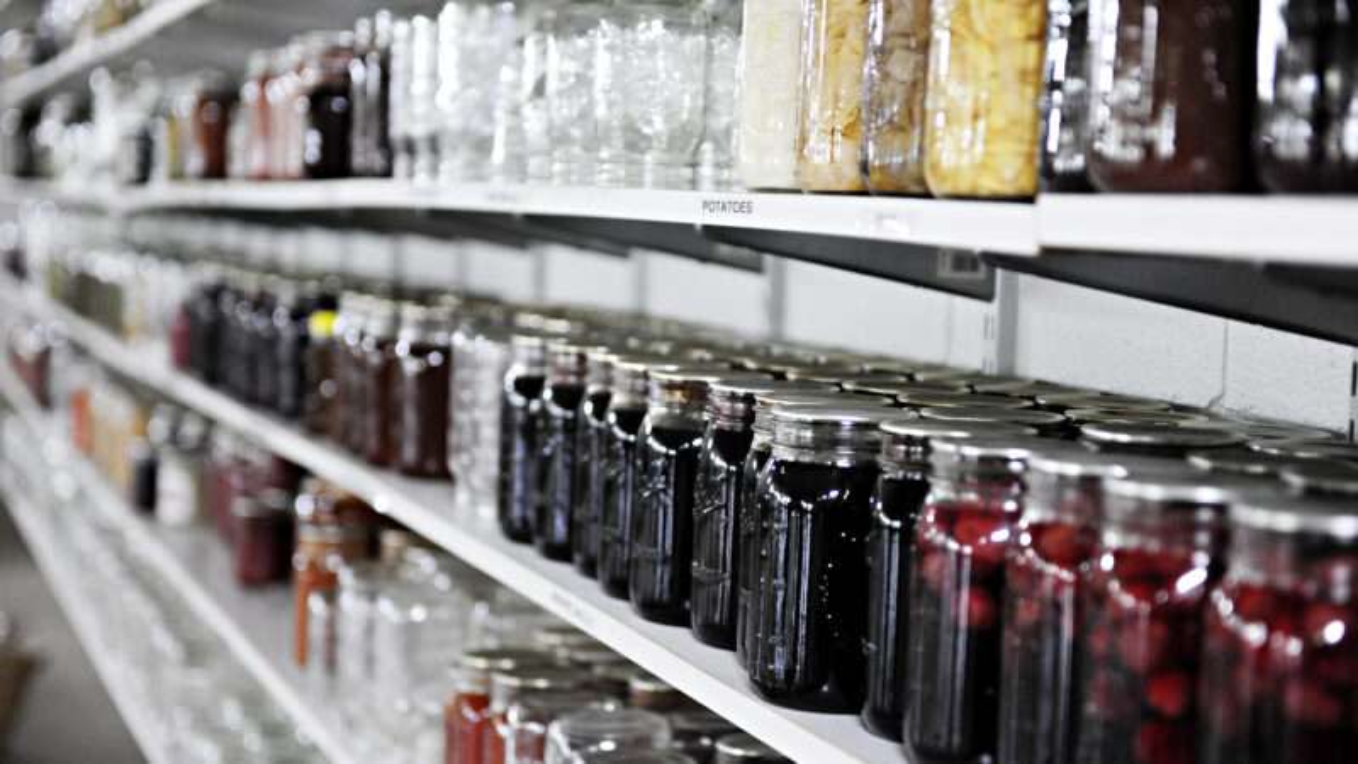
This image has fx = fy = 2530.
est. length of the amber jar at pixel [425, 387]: 0.5 ft.
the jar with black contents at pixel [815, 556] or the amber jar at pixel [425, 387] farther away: The amber jar.
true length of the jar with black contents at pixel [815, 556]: 0.6 ft.
